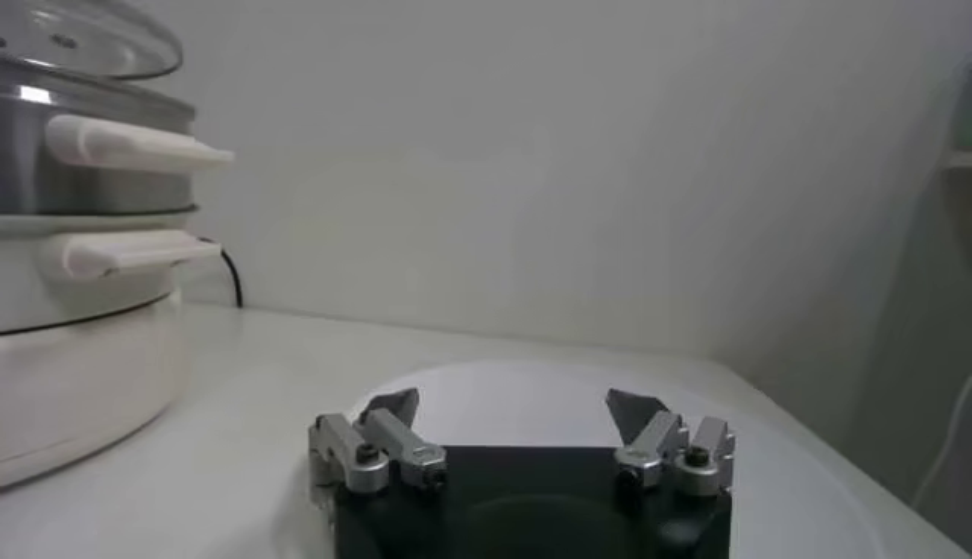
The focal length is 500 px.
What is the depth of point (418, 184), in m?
0.615
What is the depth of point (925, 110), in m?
0.564
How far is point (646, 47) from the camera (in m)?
0.569
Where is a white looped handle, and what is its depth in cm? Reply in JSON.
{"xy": [93, 142], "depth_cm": 24.2}
